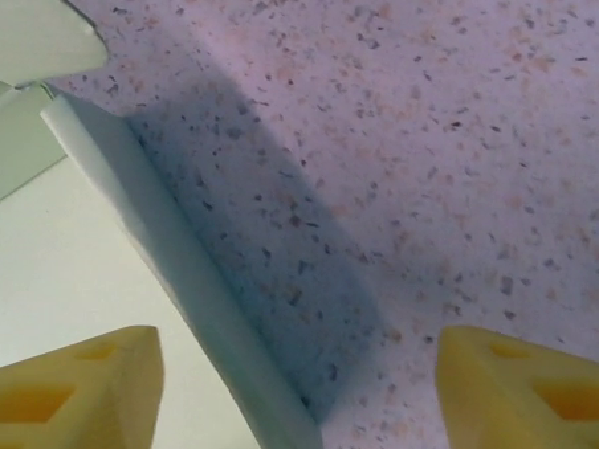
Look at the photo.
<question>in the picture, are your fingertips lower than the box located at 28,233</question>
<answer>Yes.</answer>
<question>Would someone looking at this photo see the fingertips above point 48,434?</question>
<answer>Yes.</answer>
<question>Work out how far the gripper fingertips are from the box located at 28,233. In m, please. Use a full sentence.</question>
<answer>The box located at 28,233 is located 0.093m from the end effector's fingertips.</answer>
